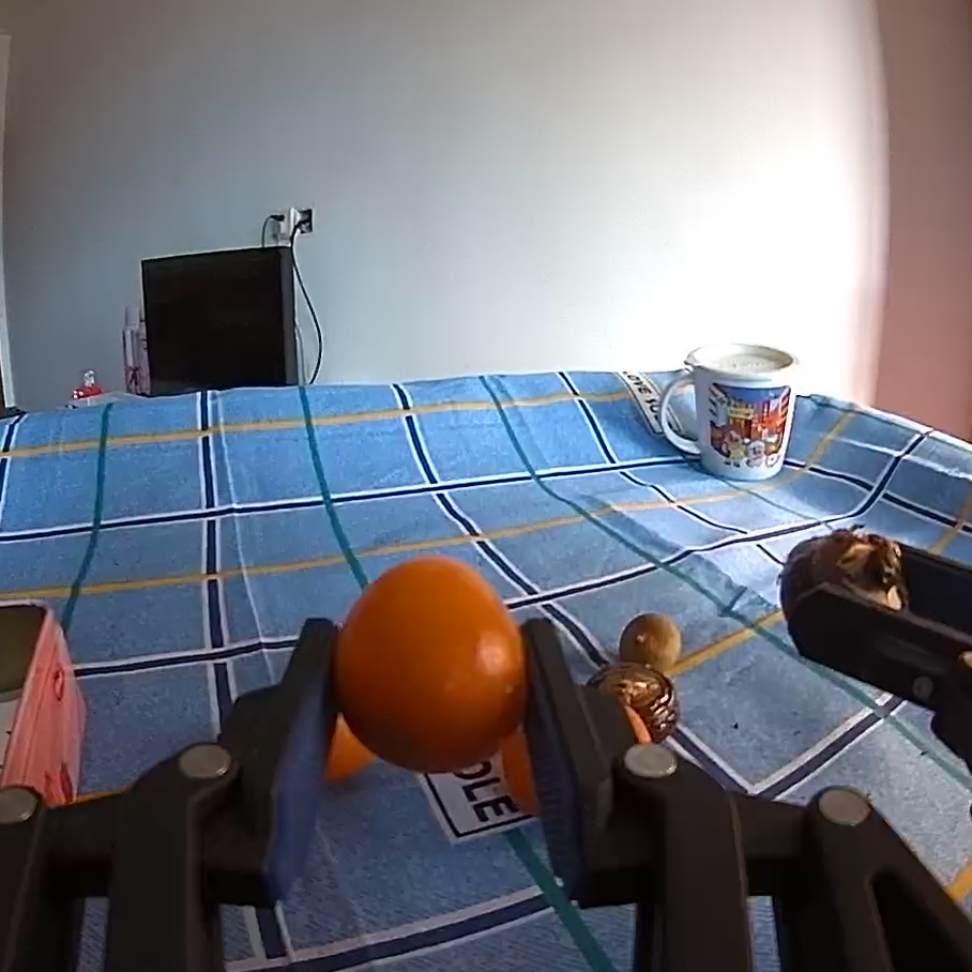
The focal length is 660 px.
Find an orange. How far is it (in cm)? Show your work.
Pixel: (431, 650)
Edges: (335, 663), (524, 663)
Apparent size = 524 − 335 = 189 px
Physical size ≈ 3.1 cm
Depth = focal length × physical size / apparent size = 660 × 3.1 / 189 = 10.8 cm
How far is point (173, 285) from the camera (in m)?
1.921
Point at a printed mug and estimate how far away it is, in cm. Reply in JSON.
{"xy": [746, 390], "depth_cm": 45.9}
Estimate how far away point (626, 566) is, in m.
0.346
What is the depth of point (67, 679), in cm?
20.7
